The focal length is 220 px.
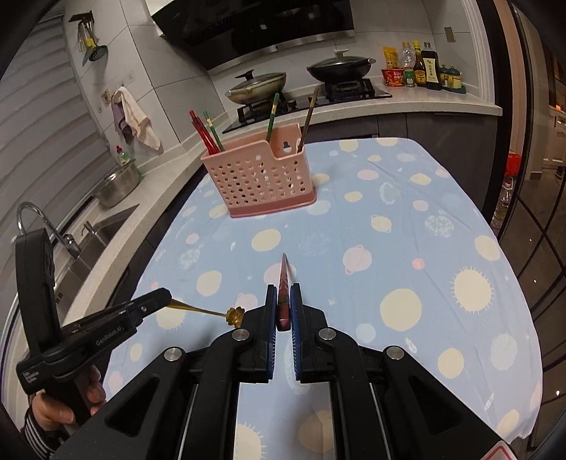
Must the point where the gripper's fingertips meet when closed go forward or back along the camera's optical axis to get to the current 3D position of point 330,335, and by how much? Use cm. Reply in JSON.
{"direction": "back", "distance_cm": 5.7}

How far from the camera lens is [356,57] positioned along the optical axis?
2.327 ft

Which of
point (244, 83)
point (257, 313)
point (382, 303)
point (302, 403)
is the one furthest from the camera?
point (244, 83)

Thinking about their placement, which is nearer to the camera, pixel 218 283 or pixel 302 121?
pixel 218 283

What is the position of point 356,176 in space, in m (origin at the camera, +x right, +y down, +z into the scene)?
(0.151, -0.129, 0.433)

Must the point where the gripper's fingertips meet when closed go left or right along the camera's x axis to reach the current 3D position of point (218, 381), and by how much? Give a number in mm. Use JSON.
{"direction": "left", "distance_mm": 20}

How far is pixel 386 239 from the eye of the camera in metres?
0.30

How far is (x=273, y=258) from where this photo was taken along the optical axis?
0.34m

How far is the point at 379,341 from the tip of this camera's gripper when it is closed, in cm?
14.7

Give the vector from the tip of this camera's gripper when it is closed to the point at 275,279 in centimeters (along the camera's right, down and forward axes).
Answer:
(-1.5, 2.2, 18.0)

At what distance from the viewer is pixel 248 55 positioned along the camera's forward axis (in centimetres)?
91.3

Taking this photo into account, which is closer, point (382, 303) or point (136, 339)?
point (382, 303)

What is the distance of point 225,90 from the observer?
113.5 cm

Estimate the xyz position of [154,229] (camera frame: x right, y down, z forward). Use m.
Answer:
(-0.365, -0.025, 0.538)

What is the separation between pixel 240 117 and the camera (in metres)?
0.94

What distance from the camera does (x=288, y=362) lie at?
0.22 metres

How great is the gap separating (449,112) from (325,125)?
0.53 metres

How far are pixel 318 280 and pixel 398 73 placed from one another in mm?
1181

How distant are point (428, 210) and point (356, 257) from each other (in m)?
0.16

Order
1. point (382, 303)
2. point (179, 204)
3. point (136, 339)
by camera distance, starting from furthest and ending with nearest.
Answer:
point (179, 204), point (136, 339), point (382, 303)

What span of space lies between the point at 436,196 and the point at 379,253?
7.03 inches

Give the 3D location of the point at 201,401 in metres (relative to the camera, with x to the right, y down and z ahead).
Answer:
(-0.022, 0.042, 0.042)

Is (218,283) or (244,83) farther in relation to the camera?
(244,83)

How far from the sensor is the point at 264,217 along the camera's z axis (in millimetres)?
424

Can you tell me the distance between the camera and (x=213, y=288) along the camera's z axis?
328mm

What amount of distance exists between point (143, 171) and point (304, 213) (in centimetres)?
99.2

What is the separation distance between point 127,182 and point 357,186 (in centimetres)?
90.3
